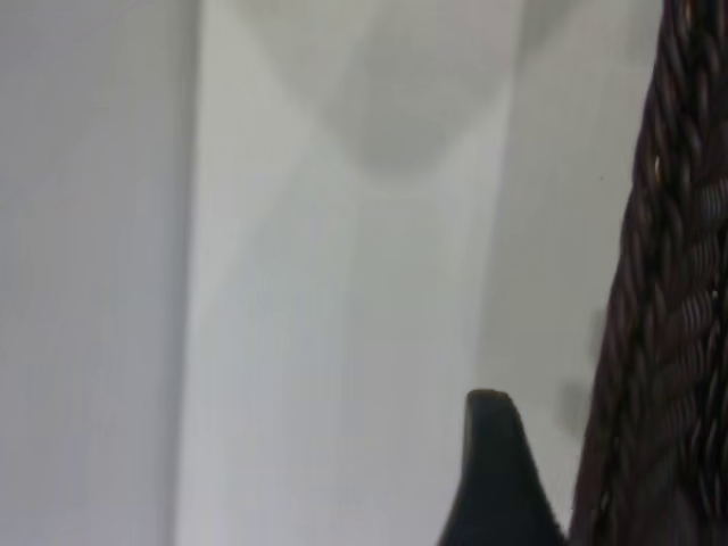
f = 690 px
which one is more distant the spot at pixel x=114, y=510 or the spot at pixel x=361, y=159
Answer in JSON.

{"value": "spot at pixel x=114, y=510"}

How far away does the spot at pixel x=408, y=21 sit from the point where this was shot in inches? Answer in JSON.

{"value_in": 13.0}

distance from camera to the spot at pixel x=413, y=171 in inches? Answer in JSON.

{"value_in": 13.2}

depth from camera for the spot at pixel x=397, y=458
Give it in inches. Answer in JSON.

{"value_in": 13.8}

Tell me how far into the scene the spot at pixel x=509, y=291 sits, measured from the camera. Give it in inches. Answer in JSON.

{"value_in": 12.4}

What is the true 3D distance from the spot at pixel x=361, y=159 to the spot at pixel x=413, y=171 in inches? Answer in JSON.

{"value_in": 1.2}

